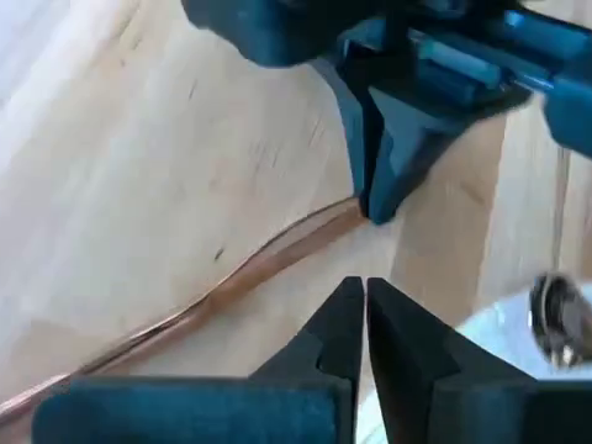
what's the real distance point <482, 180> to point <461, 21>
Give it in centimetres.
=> 9.5 centimetres.
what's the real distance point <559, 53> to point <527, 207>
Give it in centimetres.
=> 11.9 centimetres.
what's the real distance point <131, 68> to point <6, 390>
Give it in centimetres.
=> 13.3 centimetres.
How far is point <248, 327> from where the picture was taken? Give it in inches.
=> 6.3 inches.
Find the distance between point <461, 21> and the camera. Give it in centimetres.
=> 12.4 centimetres.
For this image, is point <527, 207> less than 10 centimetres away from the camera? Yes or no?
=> No.
